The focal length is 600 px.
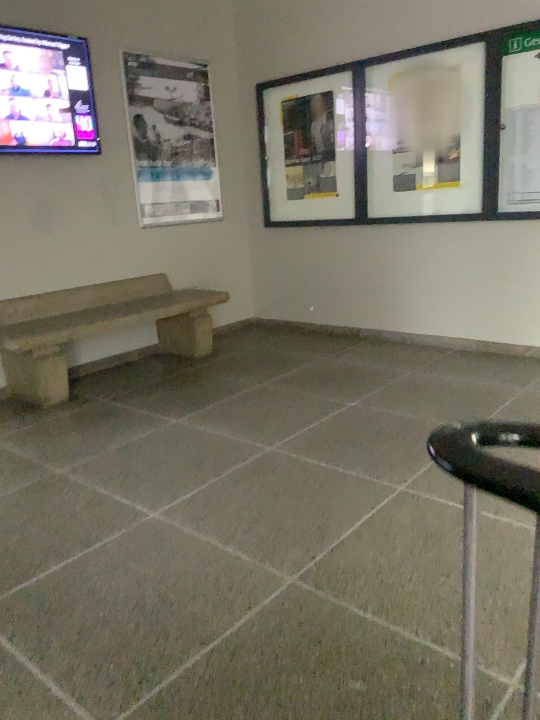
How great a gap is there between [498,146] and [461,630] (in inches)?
147

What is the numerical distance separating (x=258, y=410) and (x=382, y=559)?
4.99 ft

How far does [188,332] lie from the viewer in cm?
439

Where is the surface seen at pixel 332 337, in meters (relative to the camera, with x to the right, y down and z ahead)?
(0.50, -0.12, 4.77)

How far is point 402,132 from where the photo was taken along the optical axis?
414 cm

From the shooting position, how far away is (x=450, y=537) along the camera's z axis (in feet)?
6.56

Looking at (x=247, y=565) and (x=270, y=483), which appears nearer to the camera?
(x=247, y=565)

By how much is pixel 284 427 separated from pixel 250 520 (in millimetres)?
908

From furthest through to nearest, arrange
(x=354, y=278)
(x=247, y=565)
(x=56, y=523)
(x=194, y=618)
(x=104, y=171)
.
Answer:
(x=354, y=278)
(x=104, y=171)
(x=56, y=523)
(x=247, y=565)
(x=194, y=618)

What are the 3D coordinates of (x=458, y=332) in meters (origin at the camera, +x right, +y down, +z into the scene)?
(1.33, -0.14, 4.20)

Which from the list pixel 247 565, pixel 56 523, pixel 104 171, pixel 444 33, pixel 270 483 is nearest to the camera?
pixel 247 565

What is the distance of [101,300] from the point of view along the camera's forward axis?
13.7ft

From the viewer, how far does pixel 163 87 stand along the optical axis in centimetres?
450

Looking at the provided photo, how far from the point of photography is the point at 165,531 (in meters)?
2.17

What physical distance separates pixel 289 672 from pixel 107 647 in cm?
50

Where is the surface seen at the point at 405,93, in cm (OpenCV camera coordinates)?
(93, -176, 406)

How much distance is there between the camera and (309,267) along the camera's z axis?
16.2 feet

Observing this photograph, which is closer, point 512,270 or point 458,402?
point 458,402

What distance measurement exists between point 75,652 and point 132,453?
1344 millimetres

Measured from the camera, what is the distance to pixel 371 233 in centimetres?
448

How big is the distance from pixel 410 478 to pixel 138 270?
9.46 ft

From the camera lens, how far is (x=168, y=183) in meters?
4.65
